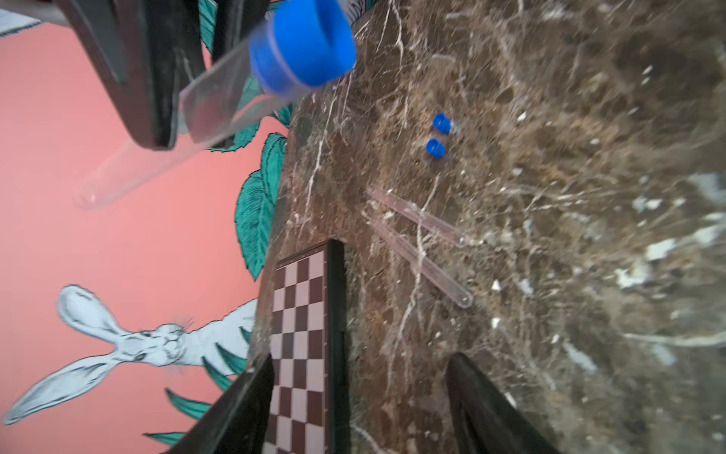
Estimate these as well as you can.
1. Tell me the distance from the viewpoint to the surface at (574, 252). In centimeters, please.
19.0 cm
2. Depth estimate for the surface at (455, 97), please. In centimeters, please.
30.1 cm
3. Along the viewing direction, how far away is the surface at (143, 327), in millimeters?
431 mm
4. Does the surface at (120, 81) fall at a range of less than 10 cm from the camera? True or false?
true
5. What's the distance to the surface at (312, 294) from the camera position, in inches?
14.0 in
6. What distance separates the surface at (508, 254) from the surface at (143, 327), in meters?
0.554 m
